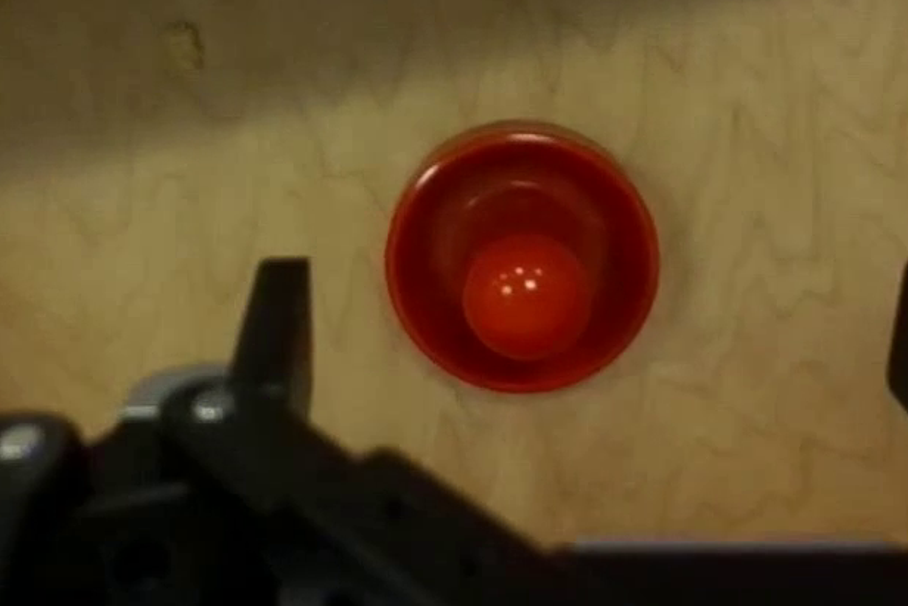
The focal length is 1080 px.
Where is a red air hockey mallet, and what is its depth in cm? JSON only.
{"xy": [525, 294], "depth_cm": 27.0}
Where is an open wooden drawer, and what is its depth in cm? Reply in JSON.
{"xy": [802, 161], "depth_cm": 30.7}
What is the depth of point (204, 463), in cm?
10.7
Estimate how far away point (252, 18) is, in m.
0.308
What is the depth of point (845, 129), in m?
0.304
